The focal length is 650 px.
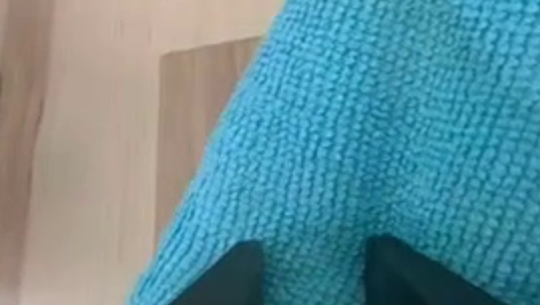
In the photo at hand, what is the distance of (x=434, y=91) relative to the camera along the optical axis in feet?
0.36

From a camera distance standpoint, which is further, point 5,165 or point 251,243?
point 5,165

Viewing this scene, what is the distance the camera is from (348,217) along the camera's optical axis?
4.17 inches

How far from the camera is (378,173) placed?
10.8 centimetres

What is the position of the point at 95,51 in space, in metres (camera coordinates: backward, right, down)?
(-0.151, -0.041, -0.024)

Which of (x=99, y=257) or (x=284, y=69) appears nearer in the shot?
(x=284, y=69)

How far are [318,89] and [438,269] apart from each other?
35 mm

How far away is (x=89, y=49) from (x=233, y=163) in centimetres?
6.2

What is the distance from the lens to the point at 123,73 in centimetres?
14.7

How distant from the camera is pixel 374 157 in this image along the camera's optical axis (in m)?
0.11

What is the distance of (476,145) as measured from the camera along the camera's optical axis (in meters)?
0.10

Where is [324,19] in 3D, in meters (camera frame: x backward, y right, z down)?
(-0.113, 0.009, -0.023)

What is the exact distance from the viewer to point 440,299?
0.08 m

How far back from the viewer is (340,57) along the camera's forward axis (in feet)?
0.36

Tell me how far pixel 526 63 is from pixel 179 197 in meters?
0.07

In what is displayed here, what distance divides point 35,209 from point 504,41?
0.10m

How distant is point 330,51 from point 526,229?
0.04 metres

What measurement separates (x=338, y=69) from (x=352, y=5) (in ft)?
0.04

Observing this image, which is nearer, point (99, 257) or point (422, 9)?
point (422, 9)

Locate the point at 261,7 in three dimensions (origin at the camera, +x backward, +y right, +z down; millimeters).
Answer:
(-139, -2, -31)

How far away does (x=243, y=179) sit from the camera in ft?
0.35
